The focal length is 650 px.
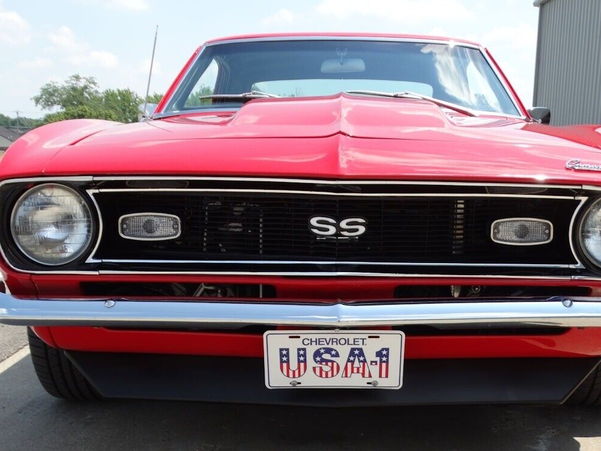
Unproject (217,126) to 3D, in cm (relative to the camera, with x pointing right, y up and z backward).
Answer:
(-27, 32, -212)

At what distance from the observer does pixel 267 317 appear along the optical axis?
1.67 m

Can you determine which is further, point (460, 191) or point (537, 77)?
point (537, 77)

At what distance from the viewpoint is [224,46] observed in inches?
132

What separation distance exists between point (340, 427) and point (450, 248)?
86 cm

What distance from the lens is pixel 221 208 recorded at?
6.06ft

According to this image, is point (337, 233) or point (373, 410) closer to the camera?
point (337, 233)

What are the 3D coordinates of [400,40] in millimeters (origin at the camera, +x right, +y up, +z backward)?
(498, 924, -3252)

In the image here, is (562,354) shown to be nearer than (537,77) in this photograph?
Yes

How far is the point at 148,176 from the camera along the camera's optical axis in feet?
5.77

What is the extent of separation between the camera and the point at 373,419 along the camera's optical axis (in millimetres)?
2365

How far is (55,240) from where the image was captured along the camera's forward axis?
73.4 inches

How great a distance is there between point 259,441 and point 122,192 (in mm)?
966

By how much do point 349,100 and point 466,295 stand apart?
0.97m

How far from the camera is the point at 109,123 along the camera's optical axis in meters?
2.56

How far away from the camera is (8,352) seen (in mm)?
3157

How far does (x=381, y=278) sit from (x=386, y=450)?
70 centimetres

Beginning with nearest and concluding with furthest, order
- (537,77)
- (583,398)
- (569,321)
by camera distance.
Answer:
1. (569,321)
2. (583,398)
3. (537,77)

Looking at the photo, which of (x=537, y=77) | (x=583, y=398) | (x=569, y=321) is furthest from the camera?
(x=537, y=77)

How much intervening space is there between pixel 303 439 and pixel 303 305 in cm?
73

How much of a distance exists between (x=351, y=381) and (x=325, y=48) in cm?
197

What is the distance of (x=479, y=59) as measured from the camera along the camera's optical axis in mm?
3208

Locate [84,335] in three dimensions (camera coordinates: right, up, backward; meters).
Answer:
(-0.61, -0.31, -1.87)
